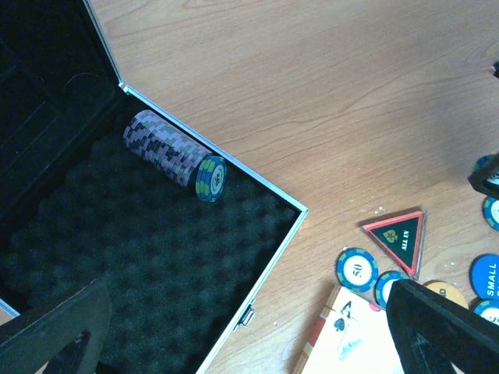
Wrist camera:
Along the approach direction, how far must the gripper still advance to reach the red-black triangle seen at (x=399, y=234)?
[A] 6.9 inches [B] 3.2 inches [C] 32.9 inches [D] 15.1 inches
[A]
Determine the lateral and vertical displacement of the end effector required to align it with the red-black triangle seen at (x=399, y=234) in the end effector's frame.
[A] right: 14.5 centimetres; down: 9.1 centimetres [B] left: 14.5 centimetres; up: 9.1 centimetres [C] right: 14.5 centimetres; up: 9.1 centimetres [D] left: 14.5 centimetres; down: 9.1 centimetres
[A]
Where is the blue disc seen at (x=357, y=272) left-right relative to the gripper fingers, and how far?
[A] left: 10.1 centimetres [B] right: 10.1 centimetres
[B]
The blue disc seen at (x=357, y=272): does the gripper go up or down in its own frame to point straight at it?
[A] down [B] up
[A]
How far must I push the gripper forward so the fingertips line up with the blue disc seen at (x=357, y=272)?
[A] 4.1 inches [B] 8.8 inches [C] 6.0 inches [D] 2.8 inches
[C]
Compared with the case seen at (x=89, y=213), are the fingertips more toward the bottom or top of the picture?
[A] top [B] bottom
[B]
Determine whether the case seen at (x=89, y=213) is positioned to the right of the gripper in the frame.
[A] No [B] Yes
[A]
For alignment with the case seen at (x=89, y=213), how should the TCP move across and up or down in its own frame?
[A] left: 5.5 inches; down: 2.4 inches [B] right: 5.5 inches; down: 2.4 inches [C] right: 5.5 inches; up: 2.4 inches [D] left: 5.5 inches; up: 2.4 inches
[A]
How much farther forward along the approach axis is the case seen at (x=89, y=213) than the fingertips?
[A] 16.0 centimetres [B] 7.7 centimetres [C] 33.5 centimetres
[A]
